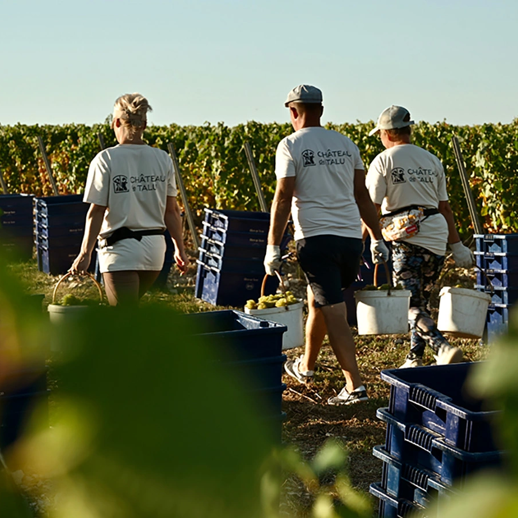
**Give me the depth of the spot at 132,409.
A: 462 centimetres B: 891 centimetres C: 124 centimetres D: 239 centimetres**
D

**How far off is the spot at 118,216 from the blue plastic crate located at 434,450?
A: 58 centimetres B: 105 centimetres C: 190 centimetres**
C

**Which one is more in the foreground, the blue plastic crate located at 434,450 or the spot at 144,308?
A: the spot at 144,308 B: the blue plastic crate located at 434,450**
A

